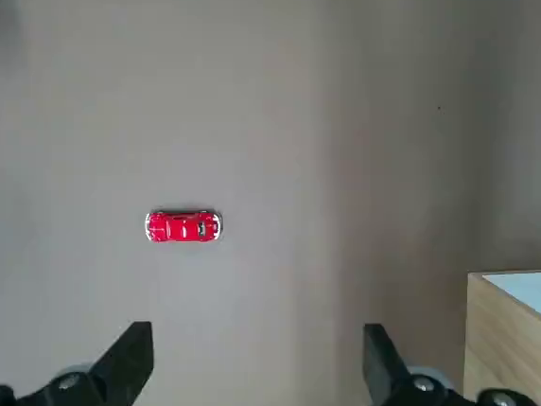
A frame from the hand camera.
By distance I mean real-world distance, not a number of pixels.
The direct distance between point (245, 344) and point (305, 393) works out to 5.4in.
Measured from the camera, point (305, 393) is 24.4in away.
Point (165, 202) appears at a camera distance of 22.8in.
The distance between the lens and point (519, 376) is 18.1in.
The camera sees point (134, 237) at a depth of 23.3in.
